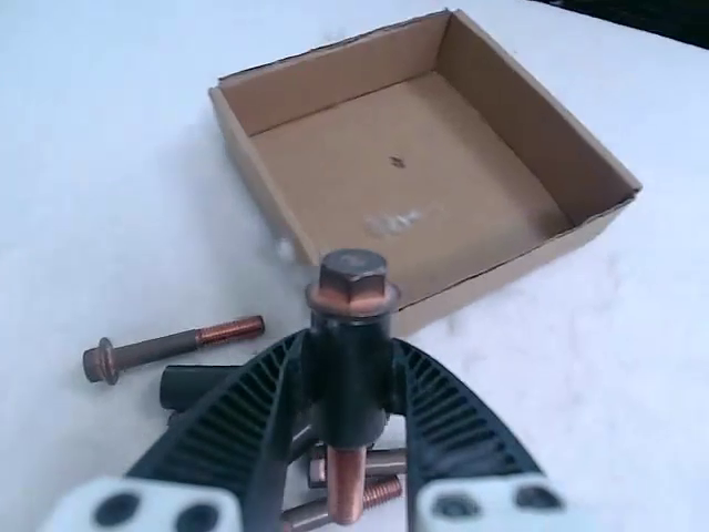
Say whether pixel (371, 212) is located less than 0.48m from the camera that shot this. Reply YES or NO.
YES.
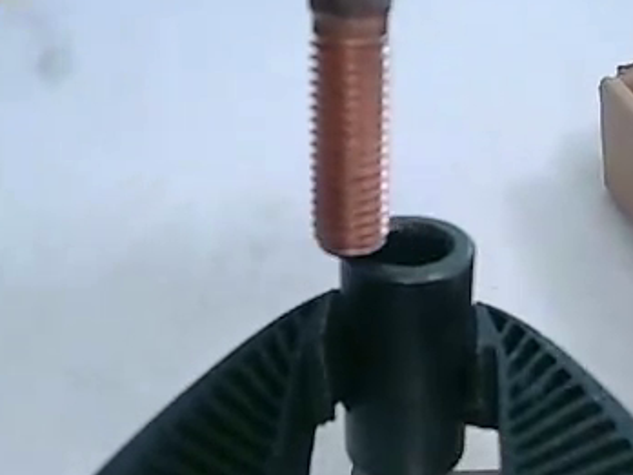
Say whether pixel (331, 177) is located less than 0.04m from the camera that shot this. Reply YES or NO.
NO.
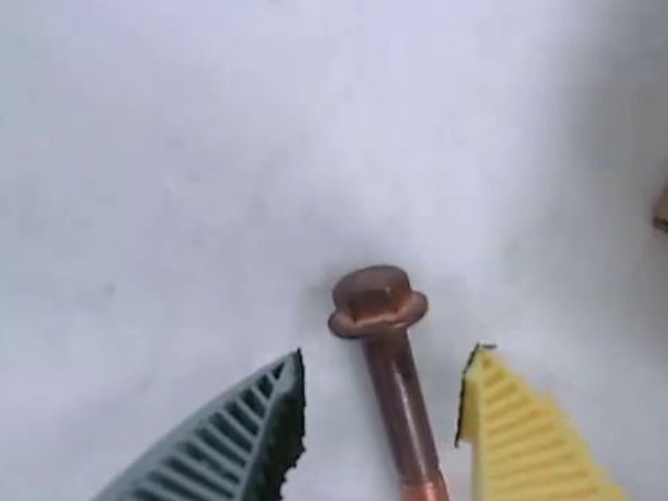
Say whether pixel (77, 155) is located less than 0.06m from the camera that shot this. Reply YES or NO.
NO.
